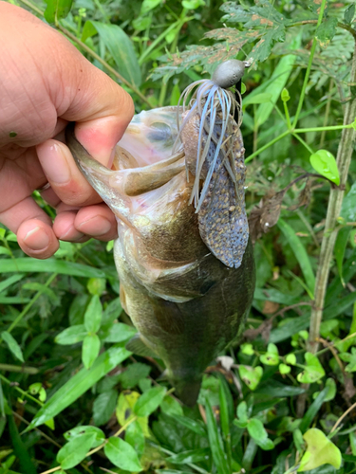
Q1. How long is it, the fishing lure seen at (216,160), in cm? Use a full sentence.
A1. The longest measurement of the fishing lure seen at (216,160) is around 8.8 cm.

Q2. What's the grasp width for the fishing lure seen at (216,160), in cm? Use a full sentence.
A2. A grasp on the fishing lure seen at (216,160) requires a jaw opening of about 2.6 cm.

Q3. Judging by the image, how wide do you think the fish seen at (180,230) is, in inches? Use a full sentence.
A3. To fit around the fish seen at (180,230), the fingers should spread 2.6 in.

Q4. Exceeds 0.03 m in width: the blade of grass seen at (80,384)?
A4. no

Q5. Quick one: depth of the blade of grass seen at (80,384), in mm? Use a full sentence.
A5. From the lens, the blade of grass seen at (80,384) is about 375 mm away.

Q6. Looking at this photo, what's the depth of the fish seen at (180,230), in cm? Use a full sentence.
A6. The fish seen at (180,230) has a depth from the camera of 24.8 cm.

